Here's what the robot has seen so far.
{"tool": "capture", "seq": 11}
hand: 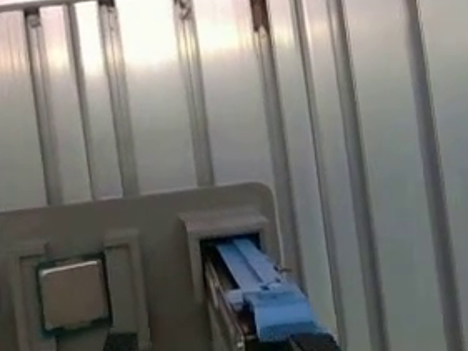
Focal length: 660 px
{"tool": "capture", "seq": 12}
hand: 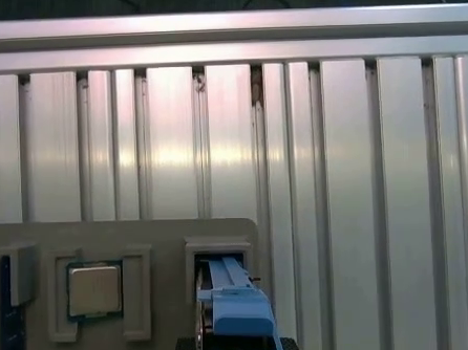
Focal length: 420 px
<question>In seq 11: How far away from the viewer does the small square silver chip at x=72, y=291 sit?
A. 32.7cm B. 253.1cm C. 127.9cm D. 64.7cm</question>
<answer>A.</answer>
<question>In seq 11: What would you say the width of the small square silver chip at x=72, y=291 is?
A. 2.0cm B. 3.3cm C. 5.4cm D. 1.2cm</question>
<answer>B.</answer>
